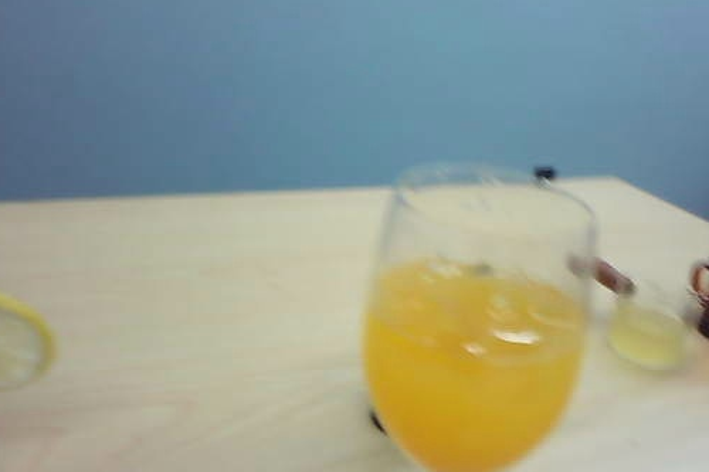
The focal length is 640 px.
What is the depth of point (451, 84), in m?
2.112
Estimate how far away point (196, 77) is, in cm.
169.8
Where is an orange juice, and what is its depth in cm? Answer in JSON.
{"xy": [472, 349], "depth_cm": 18.9}
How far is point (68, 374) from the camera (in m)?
0.417
